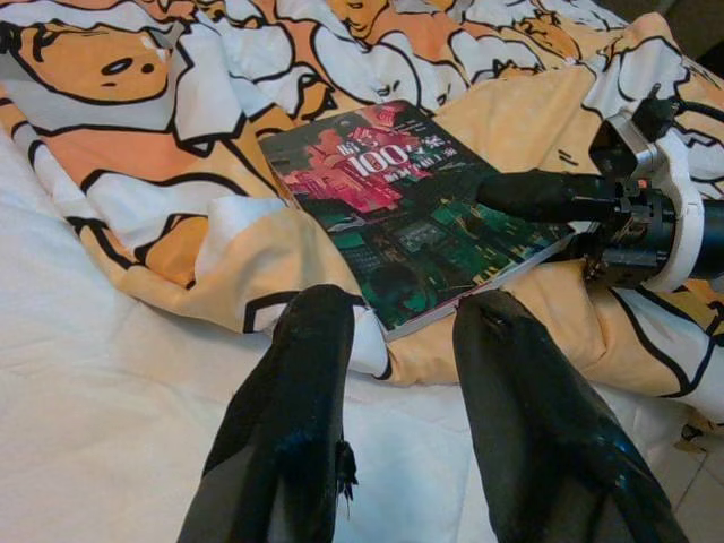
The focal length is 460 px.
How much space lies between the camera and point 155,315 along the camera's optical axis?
0.254 meters

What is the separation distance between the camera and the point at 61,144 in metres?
0.304

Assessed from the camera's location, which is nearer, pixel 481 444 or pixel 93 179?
pixel 481 444

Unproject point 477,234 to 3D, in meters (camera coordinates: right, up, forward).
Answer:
(0.071, 0.025, 0.295)

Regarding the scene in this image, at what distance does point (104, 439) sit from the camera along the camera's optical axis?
0.698 feet

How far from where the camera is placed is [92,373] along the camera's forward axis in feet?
0.748

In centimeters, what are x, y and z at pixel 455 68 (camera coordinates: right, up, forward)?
(9.4, 21.8, 48.7)

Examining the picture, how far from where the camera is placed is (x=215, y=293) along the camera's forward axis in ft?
0.727

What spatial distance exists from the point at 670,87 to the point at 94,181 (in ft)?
2.002

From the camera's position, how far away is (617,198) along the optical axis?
0.245 meters

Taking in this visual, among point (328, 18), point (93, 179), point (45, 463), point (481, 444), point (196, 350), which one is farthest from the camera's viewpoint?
point (328, 18)

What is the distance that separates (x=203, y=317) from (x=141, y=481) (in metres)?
0.078

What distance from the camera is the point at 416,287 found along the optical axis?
10.45 inches

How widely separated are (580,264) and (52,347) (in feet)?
1.006

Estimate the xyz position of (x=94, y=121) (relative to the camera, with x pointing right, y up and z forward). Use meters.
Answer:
(-0.193, 0.108, 0.323)

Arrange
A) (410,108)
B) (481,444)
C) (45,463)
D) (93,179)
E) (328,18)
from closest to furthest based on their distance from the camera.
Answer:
(481,444)
(45,463)
(93,179)
(410,108)
(328,18)

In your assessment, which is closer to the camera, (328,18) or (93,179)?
(93,179)

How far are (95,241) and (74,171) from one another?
0.060 meters

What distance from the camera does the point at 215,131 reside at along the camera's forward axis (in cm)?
31.9

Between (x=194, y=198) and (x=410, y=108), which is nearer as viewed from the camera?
(x=194, y=198)

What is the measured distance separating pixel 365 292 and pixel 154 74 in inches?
10.38

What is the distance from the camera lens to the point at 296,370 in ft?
0.234

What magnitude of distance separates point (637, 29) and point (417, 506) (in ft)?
1.876
